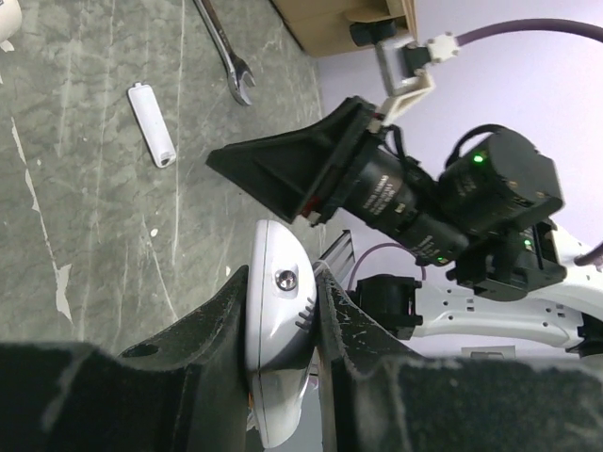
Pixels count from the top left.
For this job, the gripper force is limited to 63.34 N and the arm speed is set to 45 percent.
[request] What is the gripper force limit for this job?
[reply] 63.34 N
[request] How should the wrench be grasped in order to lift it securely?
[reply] Firmly, across its narrow shaft.
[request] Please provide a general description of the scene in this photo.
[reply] A dark gripper in the foreground holds a smooth white object above a worn, greyish-green work surface. A metal wrench and a slim white bar-shaped item lie on the surface, and part of a brown box is visible at the top. A black and white robotic arm with cables extends in from the right.
[request] How far back from the lens is the spot at [578, 399]?
[reply] 3.2 centimetres.
[request] Compute the norm of the vector from the spot at [565, 235] to the silver wrench at [222, 48].
[reply] 37.5 centimetres.
[request] Would you say the spot at [503, 84] or the spot at [4, 229] is farther from the camera?
[reply] The spot at [503, 84].
[request] Estimate depth: the silver wrench at [222, 48].
[reply] 41.5 centimetres.
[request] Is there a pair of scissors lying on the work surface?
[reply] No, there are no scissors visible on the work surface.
